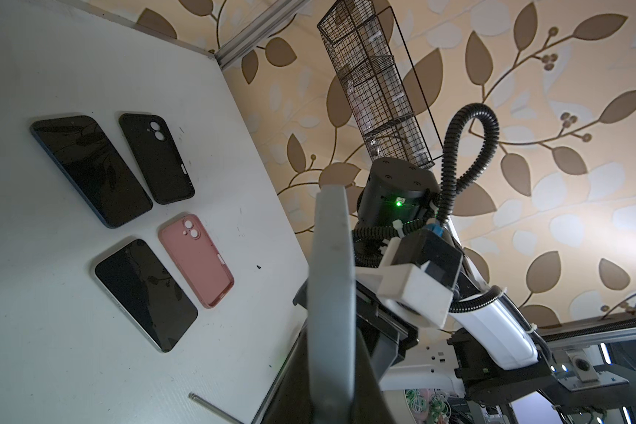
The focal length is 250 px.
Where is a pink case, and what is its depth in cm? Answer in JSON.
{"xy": [194, 254], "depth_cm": 43.2}
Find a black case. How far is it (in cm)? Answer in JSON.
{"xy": [160, 161], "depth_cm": 43.2}
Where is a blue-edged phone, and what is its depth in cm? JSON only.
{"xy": [73, 140], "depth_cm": 33.1}
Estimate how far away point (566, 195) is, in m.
0.579
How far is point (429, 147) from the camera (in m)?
0.630
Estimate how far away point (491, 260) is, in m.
0.656
